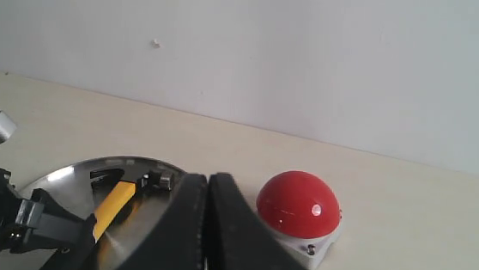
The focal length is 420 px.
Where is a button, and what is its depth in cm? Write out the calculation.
Position in the image: (299, 207)
Endpoints: (268, 181), (334, 241)
Size in the image = sqrt((334 - 268)**2 + (241 - 181)**2) = 89 px
True size ~ 9.6 cm
Depth = focal length * true size / size in the image = 420 * 9.6 / 89 = 45.3 cm
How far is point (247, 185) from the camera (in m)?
0.587
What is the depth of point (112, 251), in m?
0.471
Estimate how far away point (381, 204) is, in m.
0.548
